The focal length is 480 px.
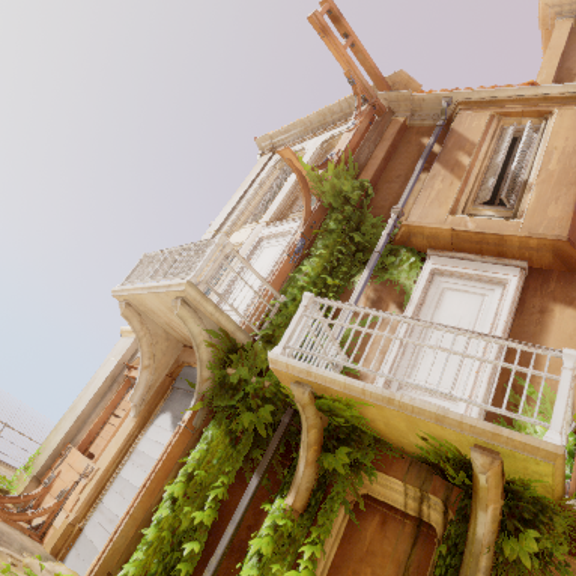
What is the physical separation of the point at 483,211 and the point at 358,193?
271 centimetres

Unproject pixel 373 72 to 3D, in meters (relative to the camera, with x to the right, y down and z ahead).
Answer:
(2.25, -5.70, 12.32)

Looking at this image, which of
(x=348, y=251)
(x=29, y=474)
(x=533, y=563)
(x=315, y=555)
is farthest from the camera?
(x=29, y=474)

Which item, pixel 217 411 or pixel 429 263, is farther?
pixel 429 263

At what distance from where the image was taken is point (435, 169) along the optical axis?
10.1 meters

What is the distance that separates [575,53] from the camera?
11445 millimetres

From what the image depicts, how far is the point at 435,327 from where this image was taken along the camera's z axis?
627cm

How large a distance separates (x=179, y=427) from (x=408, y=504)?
3891 mm

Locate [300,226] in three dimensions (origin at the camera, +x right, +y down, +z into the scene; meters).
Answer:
(0.27, -1.51, 11.44)

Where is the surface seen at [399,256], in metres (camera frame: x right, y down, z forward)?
(2.19, -0.67, 9.62)

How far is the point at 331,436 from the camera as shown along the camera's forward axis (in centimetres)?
706

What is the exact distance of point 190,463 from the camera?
26.2 feet

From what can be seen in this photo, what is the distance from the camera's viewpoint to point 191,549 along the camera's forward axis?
730cm

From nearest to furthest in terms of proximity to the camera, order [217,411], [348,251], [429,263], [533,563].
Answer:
[533,563] < [217,411] < [429,263] < [348,251]

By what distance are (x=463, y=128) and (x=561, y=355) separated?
667cm

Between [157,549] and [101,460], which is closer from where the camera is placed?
[157,549]

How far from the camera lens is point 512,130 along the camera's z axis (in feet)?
33.2

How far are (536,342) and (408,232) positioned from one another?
2938 millimetres

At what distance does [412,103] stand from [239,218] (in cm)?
601

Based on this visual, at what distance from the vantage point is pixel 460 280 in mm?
8683

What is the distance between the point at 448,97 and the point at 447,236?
15.0 feet

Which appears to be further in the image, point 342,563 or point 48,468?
point 48,468

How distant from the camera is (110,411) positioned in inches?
468
